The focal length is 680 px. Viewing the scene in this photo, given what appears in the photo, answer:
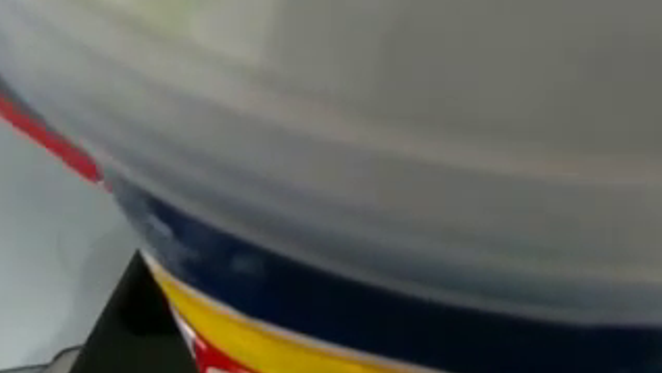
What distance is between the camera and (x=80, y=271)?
1246 mm

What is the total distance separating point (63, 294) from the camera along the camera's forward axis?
1.243 meters

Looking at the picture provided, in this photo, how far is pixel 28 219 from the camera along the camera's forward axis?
4.242ft

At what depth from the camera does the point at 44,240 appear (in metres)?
1.277
